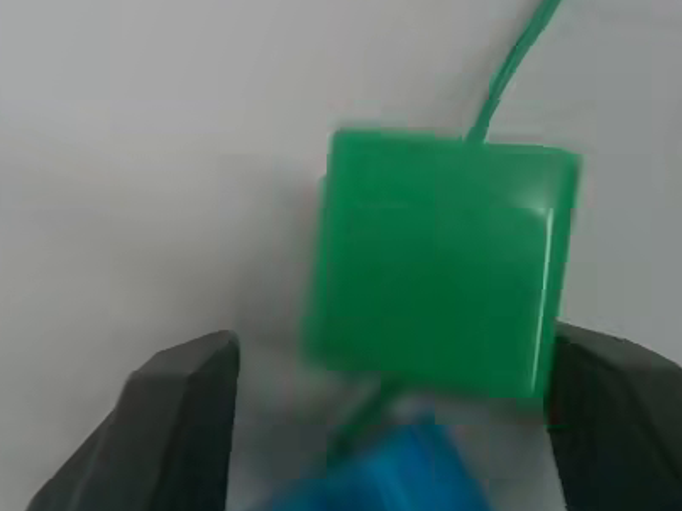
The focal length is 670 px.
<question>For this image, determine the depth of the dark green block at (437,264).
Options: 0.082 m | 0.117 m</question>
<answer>0.082 m</answer>
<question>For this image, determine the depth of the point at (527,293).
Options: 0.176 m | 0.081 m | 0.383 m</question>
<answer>0.081 m</answer>
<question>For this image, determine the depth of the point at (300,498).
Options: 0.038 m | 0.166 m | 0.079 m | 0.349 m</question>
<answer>0.079 m</answer>
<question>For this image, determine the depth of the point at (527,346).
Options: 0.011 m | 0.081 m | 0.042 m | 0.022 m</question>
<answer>0.081 m</answer>
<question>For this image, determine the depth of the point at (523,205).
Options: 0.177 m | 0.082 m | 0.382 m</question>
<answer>0.082 m</answer>
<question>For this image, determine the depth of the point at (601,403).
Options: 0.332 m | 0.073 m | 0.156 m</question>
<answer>0.073 m</answer>
